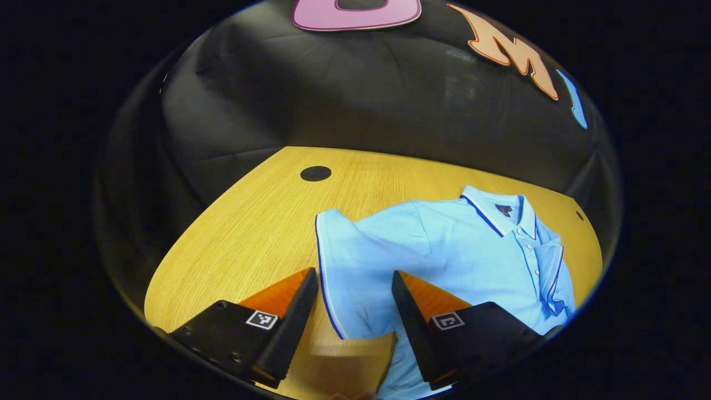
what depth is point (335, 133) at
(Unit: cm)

34.6

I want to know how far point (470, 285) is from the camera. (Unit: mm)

132

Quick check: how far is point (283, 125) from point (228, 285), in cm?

36.6

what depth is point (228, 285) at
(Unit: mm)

121

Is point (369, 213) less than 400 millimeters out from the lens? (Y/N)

Y

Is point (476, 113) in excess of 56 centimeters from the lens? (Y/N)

N

